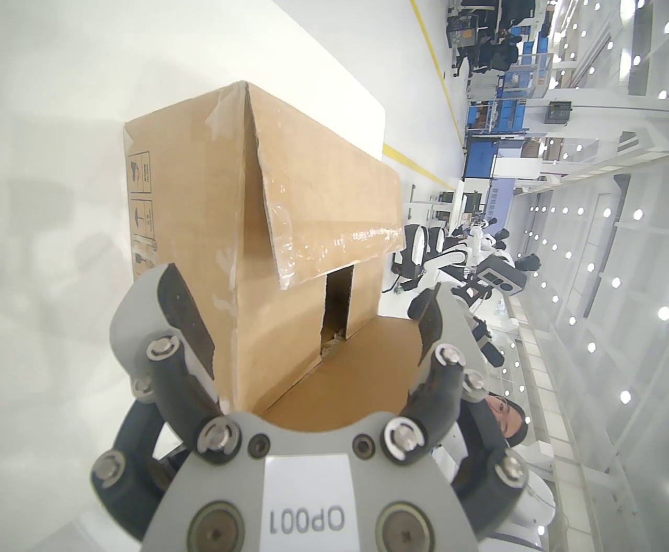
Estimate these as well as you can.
Say the depth of the surface at (266, 397). Use cm. No need to be exact. Spell it out.
Twenty-one centimetres.
So how much further back is the surface at (574, 471) than the surface at (308, 384), then? Use cm. No need to be exact. Spell it out.
Four hundred ten centimetres.
Hey, which is nearer the camera, the surface at (462, 78) or the surface at (542, 294)?
The surface at (462, 78).
Compare the surface at (326, 190) with the surface at (569, 180): which one is closer to the camera?
The surface at (326, 190).
